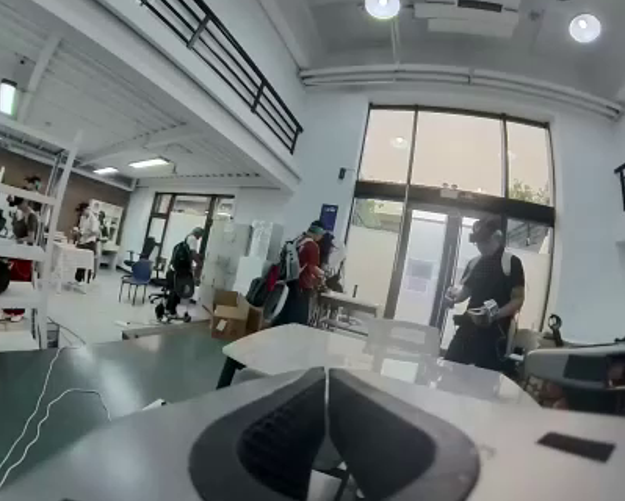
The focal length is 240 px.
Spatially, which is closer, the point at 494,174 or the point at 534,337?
the point at 534,337

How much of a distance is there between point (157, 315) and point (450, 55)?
23.886 ft

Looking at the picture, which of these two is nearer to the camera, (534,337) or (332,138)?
(534,337)

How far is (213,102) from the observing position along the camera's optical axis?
2.444 m

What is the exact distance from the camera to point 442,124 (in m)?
4.012

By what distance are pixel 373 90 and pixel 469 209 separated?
3.084 m

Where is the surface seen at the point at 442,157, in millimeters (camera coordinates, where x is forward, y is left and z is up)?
(3922, -2426, 1771)

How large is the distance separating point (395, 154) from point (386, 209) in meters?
1.141

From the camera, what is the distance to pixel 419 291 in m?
3.754

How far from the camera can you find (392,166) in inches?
166.24

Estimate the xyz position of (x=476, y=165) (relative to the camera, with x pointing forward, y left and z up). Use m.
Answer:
(3.681, -3.023, 1.602)

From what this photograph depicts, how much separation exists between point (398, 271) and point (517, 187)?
9.026 feet

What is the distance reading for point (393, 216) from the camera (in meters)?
4.102

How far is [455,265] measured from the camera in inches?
141.88

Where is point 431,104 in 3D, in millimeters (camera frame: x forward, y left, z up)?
(4091, -2418, 3043)

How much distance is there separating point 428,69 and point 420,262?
3.590 m

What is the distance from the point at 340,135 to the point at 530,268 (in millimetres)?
4309

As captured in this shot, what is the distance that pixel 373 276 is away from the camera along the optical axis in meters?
4.079

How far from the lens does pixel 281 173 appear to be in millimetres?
4012

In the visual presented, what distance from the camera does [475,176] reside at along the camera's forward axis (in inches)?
144.42
